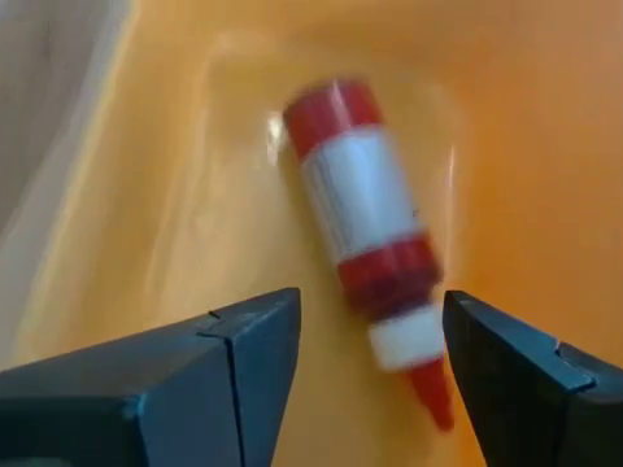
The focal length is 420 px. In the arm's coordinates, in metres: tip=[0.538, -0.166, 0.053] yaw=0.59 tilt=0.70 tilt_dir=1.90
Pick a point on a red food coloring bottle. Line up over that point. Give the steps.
Red food coloring bottle: pixel (362, 227)
Spot straight below the gripper: (337, 324)
Error right in the picture ≈ 0.001 m
Error up in the picture ≈ 0.027 m
Picture right, in the arm's axes = (cos(yaw), sin(yaw)) = (cos(0.59), sin(0.59)) = (0.831, 0.556)
Picture up, in the arm's axes = (-sin(yaw), cos(yaw)) = (-0.556, 0.831)
Move = error right × picture right + error up × picture up = 0.001 × (0.831, 0.556) + 0.027 × (-0.556, 0.831) = (-0.014, 0.023) m
Target = tip + move = (0.538, -0.166) + (-0.014, 0.023) = (0.524, -0.143) m
Length of the move = √((-0.014)² + 0.023²) = 0.027 m
Lined up already (within 0.02 m)? 0.027 ≥ 0.02, so no
